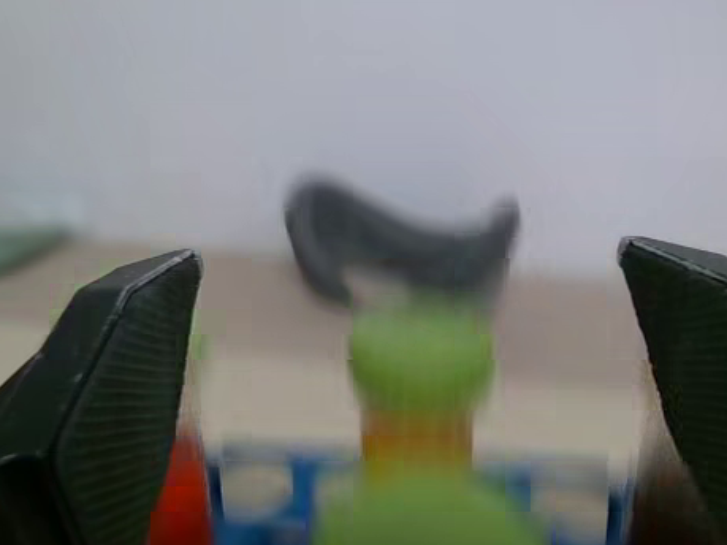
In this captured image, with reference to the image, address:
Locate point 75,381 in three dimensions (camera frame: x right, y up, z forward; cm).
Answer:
(-2.8, -1.1, 6.1)

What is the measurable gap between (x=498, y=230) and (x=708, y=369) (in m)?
0.394

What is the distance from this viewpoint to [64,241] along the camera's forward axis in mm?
635

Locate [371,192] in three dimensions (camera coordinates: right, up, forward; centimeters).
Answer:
(0.7, 6.9, 53.8)

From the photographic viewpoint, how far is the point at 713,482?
78 millimetres

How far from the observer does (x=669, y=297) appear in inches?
3.40

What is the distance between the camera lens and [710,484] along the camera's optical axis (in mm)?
78

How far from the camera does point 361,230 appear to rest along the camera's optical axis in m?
0.515

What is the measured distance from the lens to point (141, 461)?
75 mm

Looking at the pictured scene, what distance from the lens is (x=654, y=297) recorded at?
90mm

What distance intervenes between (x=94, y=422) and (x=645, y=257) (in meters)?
0.077

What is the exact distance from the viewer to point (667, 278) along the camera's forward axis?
87mm

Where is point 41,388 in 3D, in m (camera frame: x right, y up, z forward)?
(-0.031, -0.011, 0.060)

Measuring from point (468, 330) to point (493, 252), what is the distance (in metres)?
0.345

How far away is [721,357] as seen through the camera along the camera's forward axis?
0.074 metres
